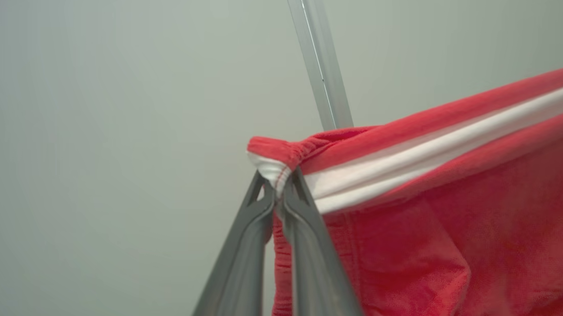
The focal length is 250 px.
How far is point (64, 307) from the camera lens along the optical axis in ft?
1.432

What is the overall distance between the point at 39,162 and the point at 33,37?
0.706 ft

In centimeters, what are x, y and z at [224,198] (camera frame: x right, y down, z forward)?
(-11.7, 8.2, 50.7)

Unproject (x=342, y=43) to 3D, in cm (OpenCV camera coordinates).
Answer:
(13.3, -25.0, 54.5)

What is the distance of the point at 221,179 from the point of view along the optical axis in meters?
0.502

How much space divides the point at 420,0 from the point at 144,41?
593 millimetres

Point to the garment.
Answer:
(455, 245)

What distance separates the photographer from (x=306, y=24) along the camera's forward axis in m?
0.525

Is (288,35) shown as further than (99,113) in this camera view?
Yes

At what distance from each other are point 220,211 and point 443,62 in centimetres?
61.2

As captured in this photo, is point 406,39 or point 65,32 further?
point 406,39

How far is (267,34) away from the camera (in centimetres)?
50.7

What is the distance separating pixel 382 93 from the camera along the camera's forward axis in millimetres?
581

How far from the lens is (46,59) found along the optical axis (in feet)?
1.295

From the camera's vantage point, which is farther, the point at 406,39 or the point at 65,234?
the point at 406,39

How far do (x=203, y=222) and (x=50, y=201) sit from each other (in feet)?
0.900

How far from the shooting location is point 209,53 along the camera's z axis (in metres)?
0.478

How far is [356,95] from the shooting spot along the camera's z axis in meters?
0.564
